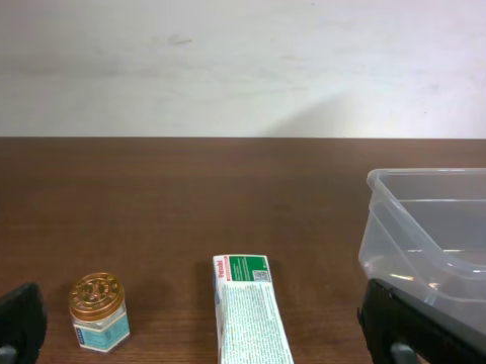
In the image, should the container @ [461, 215] move up or down to reach the jar @ [96, 298]?
A) up
B) down
B
To get the container @ [461, 215] over to the jar @ [96, 298], would it have to go right or left in the image?
A) right
B) left
B
